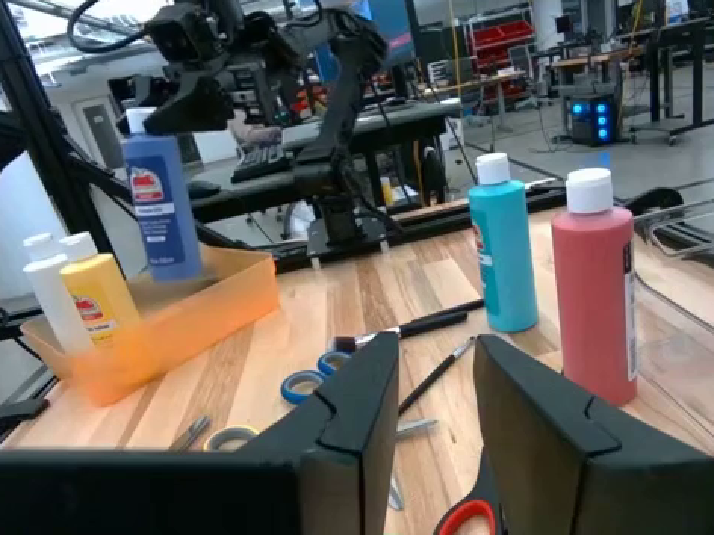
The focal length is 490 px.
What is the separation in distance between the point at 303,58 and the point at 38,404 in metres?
0.500

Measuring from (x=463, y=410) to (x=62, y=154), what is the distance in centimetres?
64.1

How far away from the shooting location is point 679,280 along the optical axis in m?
0.459

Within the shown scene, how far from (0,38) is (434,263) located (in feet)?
2.034

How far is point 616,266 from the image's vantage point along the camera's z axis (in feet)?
0.953

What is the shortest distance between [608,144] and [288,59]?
15.632ft

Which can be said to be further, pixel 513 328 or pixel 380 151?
pixel 380 151

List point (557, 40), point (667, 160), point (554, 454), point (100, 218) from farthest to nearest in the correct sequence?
point (557, 40) > point (667, 160) > point (100, 218) > point (554, 454)

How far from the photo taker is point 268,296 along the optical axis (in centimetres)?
62.9

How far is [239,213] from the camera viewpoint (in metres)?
1.233

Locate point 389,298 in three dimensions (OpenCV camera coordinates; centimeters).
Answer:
(4.0, 3.7, 59.2)

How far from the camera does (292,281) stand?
721mm

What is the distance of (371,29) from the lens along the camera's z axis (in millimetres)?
778

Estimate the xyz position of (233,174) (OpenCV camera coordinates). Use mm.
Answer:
(-324, -247, 1331)

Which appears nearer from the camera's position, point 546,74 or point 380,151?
point 380,151

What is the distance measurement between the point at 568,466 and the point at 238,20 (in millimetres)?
598

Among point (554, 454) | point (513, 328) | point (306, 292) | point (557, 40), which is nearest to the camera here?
point (554, 454)

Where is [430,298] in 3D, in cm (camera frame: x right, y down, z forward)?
(8.5, 3.6, 56.3)

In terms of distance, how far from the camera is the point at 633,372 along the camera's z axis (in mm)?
324

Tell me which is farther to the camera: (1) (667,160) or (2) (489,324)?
(1) (667,160)

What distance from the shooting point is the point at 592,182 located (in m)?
0.289

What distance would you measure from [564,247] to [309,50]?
1.579 feet

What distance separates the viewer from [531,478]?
0.235 feet
